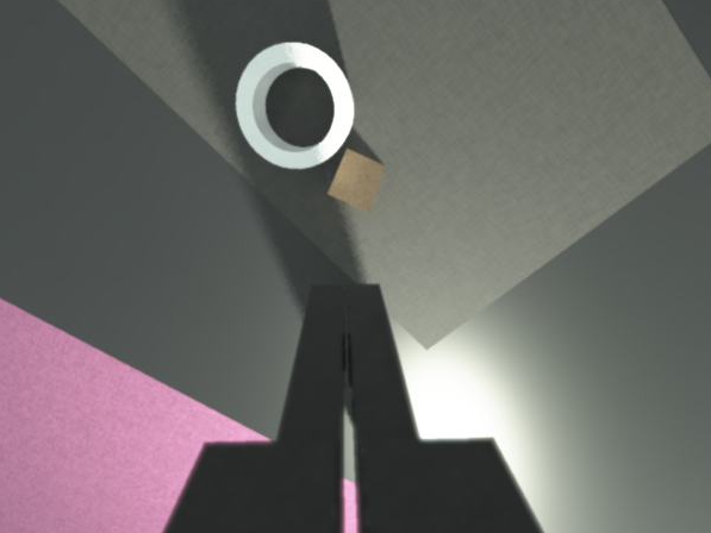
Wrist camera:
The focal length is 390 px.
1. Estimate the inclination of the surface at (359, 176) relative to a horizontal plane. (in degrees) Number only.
54
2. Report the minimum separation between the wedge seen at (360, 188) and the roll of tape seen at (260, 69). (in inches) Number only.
0.3
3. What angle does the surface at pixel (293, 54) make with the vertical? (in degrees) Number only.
90
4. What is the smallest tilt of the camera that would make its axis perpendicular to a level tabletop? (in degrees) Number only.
23
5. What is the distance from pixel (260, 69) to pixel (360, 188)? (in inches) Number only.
5.5
